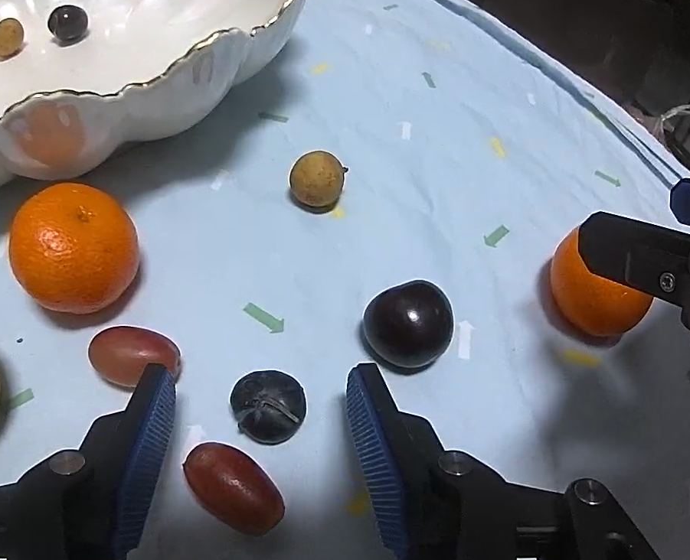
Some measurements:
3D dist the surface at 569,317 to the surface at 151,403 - 0.142 m.
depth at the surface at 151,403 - 0.098 m.
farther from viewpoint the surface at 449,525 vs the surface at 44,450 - The surface at 44,450.
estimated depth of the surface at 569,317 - 0.159 m.
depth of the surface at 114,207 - 0.140 m.
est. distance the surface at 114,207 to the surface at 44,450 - 0.083 m.
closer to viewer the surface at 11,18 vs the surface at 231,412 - The surface at 231,412.
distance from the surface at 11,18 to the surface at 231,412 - 0.292 m.
